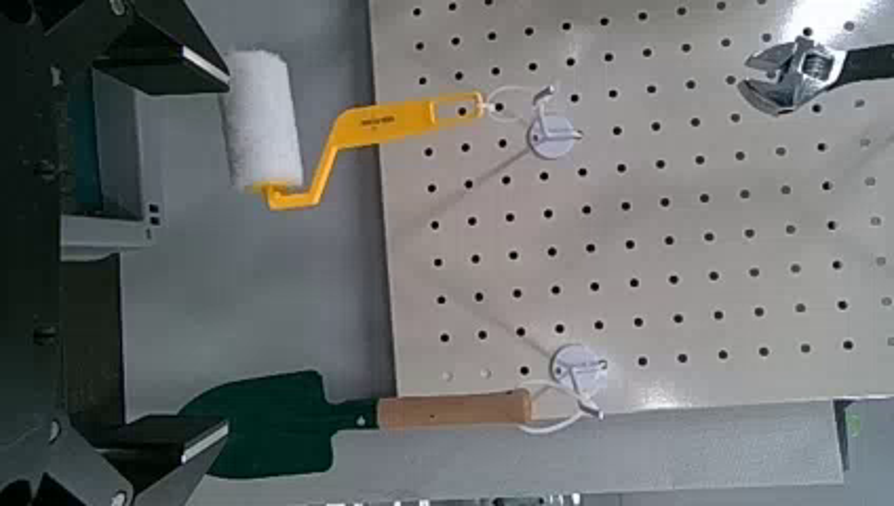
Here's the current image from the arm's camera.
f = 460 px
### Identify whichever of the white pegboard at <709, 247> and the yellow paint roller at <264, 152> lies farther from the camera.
the white pegboard

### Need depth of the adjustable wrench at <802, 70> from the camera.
240 millimeters

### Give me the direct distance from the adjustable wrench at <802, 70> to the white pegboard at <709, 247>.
133 millimeters

